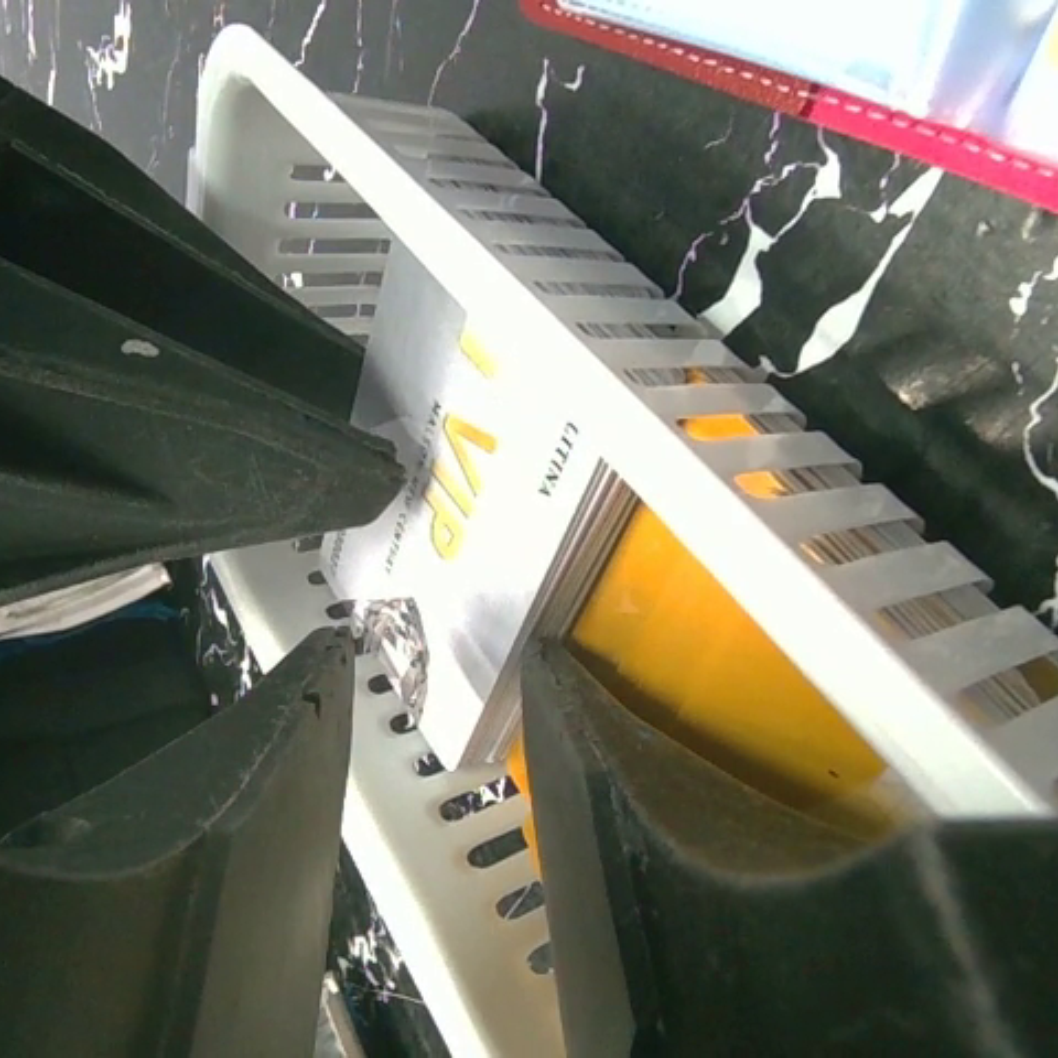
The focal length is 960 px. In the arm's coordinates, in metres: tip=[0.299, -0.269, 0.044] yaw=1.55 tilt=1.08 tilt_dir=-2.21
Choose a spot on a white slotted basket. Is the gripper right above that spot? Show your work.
White slotted basket: pixel (340, 144)
Going straight down, the gripper lands at: (473, 640)
Error right in the picture: about -0.007 m
Error up in the picture: about 0.073 m
Picture right, in the arm's axes = (cos(yaw), sin(yaw)) = (cos(1.55), sin(1.55)) = (0.021, 1.000)
Picture up, in the arm's axes = (-sin(yaw), cos(yaw)) = (-1.000, 0.021)
Move = error right * picture right + error up * picture up = -0.007 * (0.021, 1.000) + 0.073 * (-1.000, 0.021) = (-0.073, -0.005) m
Goal = tip + move = (0.299, -0.269) + (-0.073, -0.005) = (0.226, -0.274) m
Distance to move = sqrt((-0.073)^2 + (-0.005)^2) = 0.073 m
Lined up (within 0.02 m)? 0.073 >= 0.02, so no
